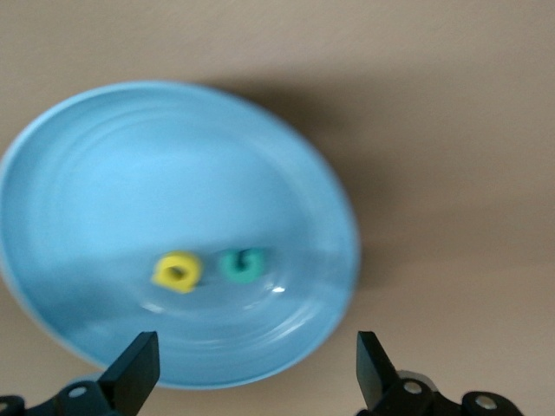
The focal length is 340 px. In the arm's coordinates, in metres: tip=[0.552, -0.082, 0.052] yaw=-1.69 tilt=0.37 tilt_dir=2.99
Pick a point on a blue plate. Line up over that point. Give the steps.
Blue plate: pixel (133, 172)
Going straight down, the gripper lands at: (264, 273)
Offset right in the picture ≈ -0.069 m
Offset up in the picture ≈ 0.067 m
Picture right, in the arm's axes = (cos(yaw), sin(yaw)) = (cos(-1.69), sin(-1.69)) = (-0.119, -0.993)
Picture up, in the arm's axes = (-sin(yaw), cos(yaw)) = (0.993, -0.119)
Move = offset right × picture right + offset up × picture up = -0.069 × (-0.119, -0.993) + 0.067 × (0.993, -0.119) = (0.075, 0.061) m
Target = tip + move = (0.552, -0.082) + (0.075, 0.061) = (0.627, -0.021) m
Length of the move = √(0.075² + 0.061²) = 0.097 m
Lined up before the move (within 0.02 m)? 0.097 ≥ 0.02, so no
